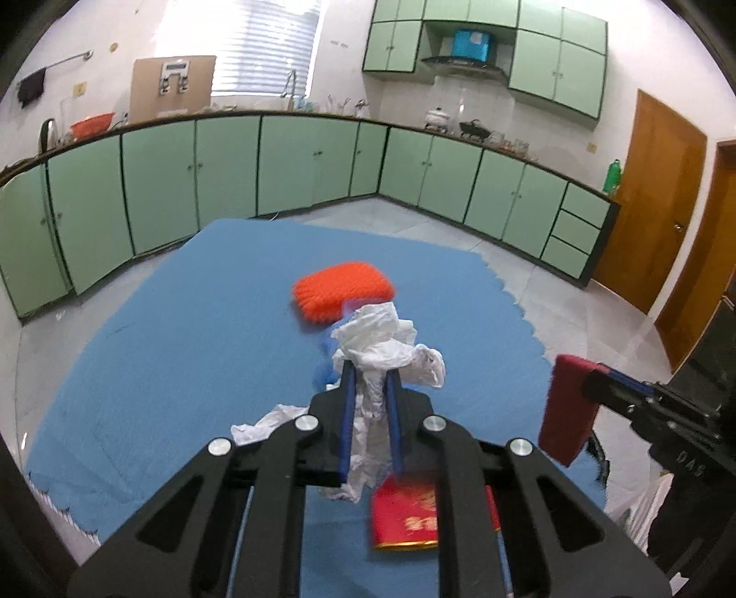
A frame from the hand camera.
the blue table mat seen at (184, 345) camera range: 24.5 centimetres.
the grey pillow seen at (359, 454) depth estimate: Not found.
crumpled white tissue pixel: (384, 347)
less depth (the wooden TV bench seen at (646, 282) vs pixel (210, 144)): Wooden TV bench not found.
